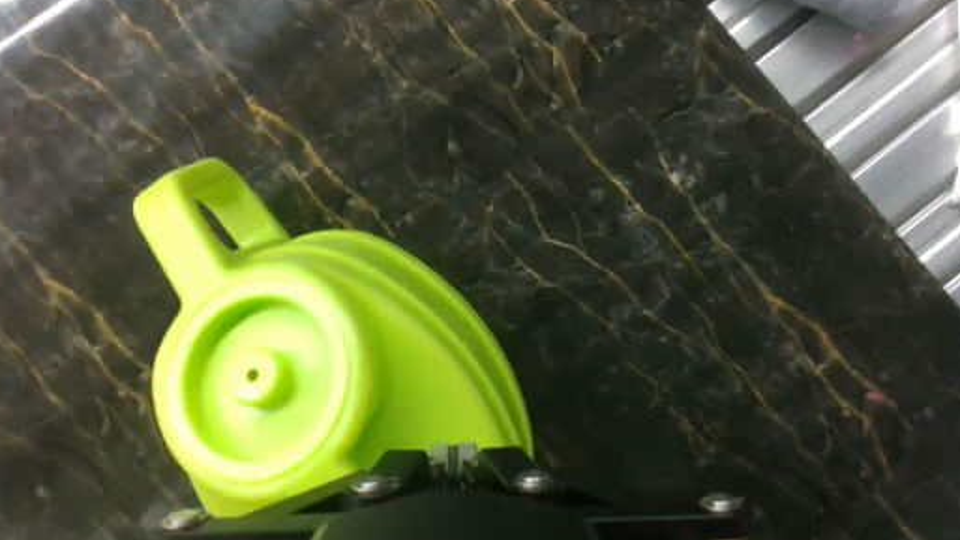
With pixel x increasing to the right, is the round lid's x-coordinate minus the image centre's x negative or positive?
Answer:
negative
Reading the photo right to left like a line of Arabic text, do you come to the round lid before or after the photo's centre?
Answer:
after
